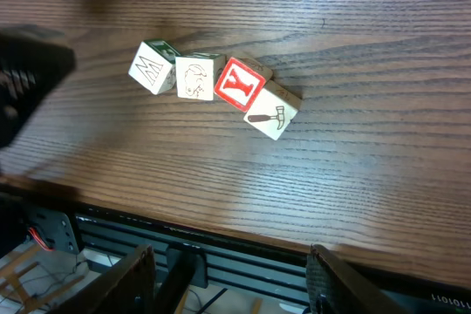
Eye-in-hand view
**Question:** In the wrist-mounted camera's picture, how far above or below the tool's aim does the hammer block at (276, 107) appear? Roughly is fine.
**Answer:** The hammer block at (276, 107) is 18 millimeters up.

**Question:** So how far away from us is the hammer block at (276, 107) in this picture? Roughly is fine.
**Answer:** Close to 202 millimeters.

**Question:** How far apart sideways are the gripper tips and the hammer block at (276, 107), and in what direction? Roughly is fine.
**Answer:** 32 millimeters right, approximately.

